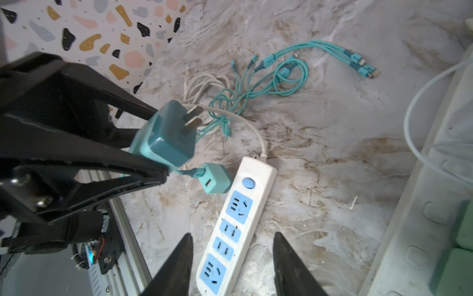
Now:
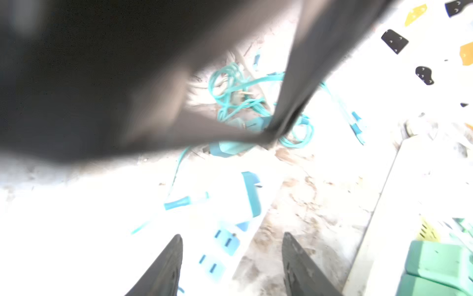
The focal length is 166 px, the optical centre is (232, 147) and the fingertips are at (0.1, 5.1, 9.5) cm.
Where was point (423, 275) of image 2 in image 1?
[460, 244]
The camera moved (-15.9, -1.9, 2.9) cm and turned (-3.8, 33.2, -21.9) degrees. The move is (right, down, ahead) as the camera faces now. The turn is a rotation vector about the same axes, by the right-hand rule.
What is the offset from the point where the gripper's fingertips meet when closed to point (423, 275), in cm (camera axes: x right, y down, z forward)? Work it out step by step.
Match in image 1: (460, 244)
Lens distortion: small
Corrected for the turn = (460, 244) rotated by (3.8, -33.2, 21.9) degrees = (266, 236)
Disparity in x = 266 - 423 = -157 px
Pixels from centre = 266 - 232 = 34 px
Depth = (focal length * move right - pixels from centre * move ahead) / disparity = (166 * (-15.9) - 34 * 2.9) / (-157) = (-2639.4 - 98.6) / (-157) = -2738 / (-157) = 17.4 cm
Right of the camera ≈ 20.1 cm
Down from the camera ≈ 12.5 cm
From the fingertips = (right, down, depth) - fingertips = (20.1, 12.5, 17.4) - (0.1, 5.1, 9.5) = (20.0, 7.4, 7.9) cm
Would closing now pinch that exact spot? no
